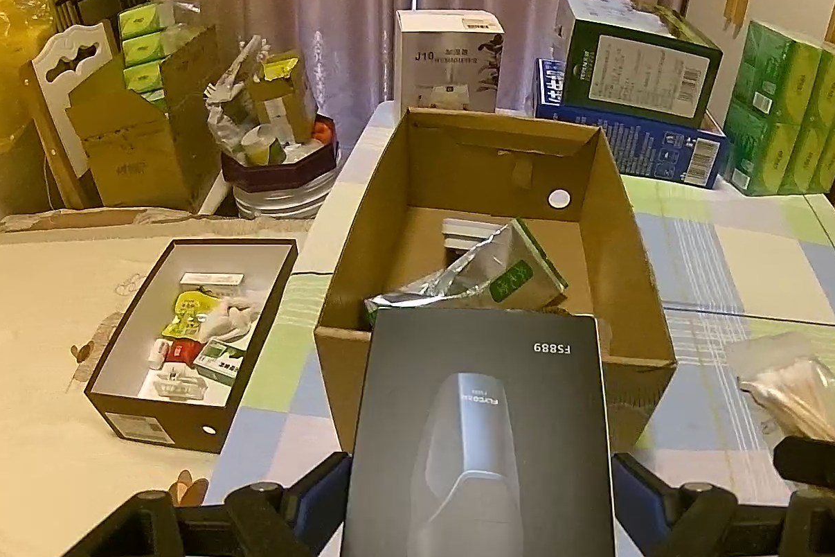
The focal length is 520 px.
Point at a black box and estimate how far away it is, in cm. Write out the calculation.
Location: (479, 477)
Endpoints: (354, 459), (609, 465)
Size in pixels = √((609 − 354)² + (465 − 459)²) = 255 px
Physical size ≈ 7.4 cm
Distance = focal length × physical size ÷ size in pixels = 520 × 7.4 ÷ 255 = 15.1 cm
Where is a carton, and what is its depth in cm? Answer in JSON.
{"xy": [490, 168], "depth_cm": 55.2}
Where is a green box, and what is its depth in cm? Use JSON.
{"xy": [764, 143], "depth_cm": 64.6}
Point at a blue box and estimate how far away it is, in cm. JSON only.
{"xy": [652, 149], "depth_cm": 66.9}
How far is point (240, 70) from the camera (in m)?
1.00
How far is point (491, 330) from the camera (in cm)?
16.9
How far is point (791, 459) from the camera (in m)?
0.18
